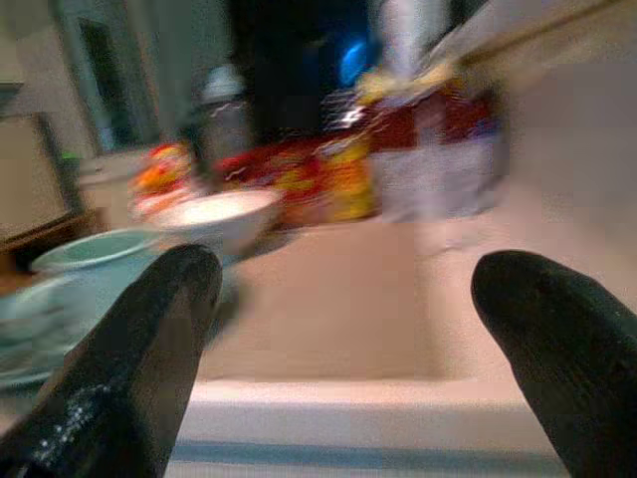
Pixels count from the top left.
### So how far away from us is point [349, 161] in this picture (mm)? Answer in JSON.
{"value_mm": 550}

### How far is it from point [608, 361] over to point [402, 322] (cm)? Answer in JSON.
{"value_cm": 25.3}

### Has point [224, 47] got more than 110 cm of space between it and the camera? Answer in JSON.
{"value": false}

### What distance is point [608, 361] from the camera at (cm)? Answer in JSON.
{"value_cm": 6.0}

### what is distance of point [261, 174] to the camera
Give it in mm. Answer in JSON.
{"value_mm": 580}

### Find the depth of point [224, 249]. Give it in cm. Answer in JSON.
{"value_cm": 46.6}

